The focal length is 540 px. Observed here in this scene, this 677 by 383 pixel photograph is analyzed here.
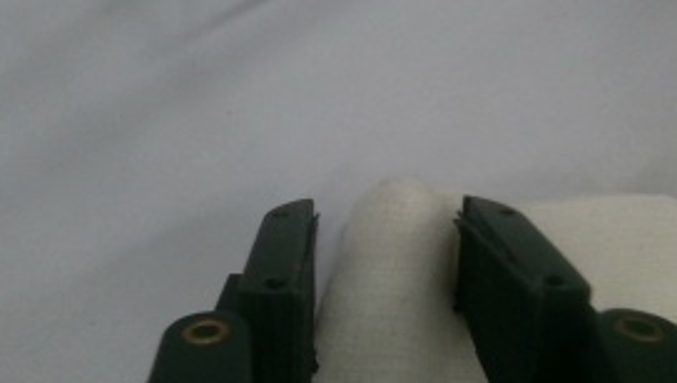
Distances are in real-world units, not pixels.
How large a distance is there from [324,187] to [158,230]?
1.48 inches

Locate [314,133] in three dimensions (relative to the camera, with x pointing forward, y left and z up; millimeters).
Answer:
(130, 6, 14)

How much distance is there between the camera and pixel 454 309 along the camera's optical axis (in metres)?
0.09

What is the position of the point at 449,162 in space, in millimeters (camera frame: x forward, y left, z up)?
(133, -27, 7)

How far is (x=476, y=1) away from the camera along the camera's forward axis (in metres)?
0.16

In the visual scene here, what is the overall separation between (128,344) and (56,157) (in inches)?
1.72

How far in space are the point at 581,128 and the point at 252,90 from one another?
0.09 m

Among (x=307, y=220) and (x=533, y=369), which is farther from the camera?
(x=307, y=220)

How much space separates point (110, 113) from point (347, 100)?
5.5 cm

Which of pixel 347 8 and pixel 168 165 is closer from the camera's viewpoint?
pixel 168 165

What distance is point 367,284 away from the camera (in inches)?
3.44

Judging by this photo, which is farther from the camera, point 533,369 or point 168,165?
point 168,165

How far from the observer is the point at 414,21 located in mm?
150

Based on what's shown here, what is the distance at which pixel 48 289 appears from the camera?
0.340 feet

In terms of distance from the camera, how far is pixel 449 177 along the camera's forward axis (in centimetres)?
13.2

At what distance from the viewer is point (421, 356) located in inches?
3.36

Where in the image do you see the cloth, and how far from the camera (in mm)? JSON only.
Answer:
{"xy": [389, 336], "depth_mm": 85}

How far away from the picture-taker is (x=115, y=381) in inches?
3.90
